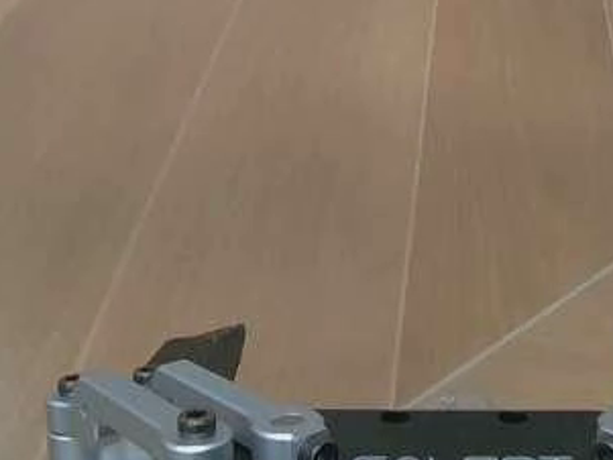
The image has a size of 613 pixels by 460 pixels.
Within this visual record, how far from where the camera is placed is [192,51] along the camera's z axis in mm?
534

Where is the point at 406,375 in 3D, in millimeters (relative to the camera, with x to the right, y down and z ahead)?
(49, 70, 388)

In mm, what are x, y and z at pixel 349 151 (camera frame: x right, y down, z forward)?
(27, -48, 486)

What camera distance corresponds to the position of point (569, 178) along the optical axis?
1.601 feet

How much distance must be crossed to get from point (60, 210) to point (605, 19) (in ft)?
1.448

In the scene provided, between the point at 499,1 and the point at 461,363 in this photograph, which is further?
the point at 499,1

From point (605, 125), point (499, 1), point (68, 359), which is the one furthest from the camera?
point (499, 1)

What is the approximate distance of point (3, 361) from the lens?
1.246 feet

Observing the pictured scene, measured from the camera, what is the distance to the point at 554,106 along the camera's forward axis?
53.4 centimetres

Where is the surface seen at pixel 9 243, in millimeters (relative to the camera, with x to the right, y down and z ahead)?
(-148, 6, 422)

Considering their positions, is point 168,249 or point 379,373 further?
point 168,249

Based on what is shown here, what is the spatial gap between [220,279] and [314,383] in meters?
0.075

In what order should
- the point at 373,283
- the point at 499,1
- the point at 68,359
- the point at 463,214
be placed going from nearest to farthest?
1. the point at 68,359
2. the point at 373,283
3. the point at 463,214
4. the point at 499,1

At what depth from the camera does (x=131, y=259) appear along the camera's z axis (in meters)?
0.421

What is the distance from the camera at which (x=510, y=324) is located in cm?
41.3

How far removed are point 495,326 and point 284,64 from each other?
234mm

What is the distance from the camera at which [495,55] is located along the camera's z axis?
56.5 centimetres

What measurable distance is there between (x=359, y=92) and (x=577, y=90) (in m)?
0.160

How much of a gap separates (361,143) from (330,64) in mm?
79

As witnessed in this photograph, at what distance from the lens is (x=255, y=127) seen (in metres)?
0.493

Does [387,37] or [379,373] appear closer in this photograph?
[379,373]

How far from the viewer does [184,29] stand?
55.0 centimetres

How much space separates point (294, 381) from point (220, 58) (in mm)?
244
